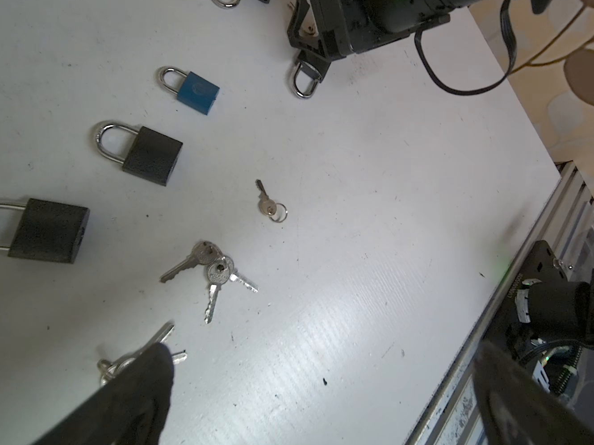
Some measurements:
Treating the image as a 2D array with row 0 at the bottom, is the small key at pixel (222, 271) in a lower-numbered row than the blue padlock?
Yes.
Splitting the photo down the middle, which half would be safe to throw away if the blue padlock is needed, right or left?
Right.
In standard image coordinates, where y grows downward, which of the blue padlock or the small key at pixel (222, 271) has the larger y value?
The small key.
